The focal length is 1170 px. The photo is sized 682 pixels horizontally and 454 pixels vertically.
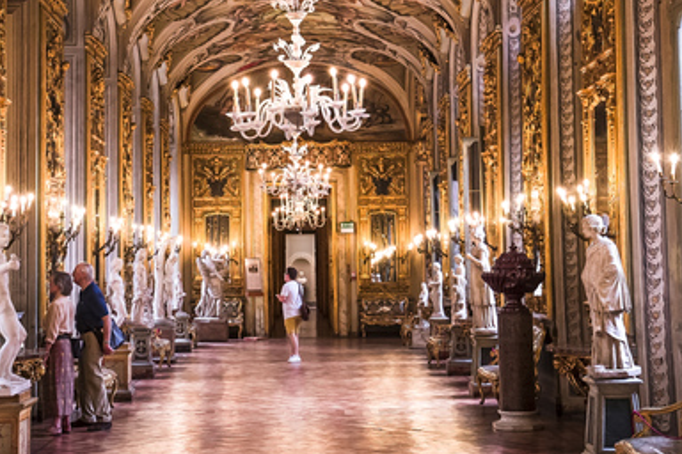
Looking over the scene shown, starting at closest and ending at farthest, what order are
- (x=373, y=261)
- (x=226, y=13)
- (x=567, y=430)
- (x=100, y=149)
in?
1. (x=567, y=430)
2. (x=100, y=149)
3. (x=226, y=13)
4. (x=373, y=261)

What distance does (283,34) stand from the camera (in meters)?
28.3

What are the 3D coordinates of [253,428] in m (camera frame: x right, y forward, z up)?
(-0.96, 12.87, -2.18)

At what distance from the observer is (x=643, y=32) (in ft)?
35.2

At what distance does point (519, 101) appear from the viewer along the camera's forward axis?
16.6 meters

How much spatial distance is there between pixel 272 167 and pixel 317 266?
4.86m

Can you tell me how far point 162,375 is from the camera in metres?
20.2

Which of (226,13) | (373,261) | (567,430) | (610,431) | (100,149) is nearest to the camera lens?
(610,431)

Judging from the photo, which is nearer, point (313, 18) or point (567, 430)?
point (567, 430)

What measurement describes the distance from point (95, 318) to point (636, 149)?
6.20 meters

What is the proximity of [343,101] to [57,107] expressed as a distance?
147 inches

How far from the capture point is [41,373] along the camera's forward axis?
12.1 meters

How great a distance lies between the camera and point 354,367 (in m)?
21.4

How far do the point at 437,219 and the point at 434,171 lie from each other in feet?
4.30

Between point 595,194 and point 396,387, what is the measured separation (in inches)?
238

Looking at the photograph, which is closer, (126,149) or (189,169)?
(126,149)

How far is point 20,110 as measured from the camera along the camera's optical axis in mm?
13862

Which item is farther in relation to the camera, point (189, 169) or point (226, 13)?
point (189, 169)

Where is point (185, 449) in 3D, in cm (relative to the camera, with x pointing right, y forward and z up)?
(-149, 1131, -213)

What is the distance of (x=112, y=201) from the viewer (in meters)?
19.9

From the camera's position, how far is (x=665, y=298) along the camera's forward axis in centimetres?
1058

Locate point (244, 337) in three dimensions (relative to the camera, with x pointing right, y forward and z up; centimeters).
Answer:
(-264, 3204, -301)

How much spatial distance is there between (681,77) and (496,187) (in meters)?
8.17
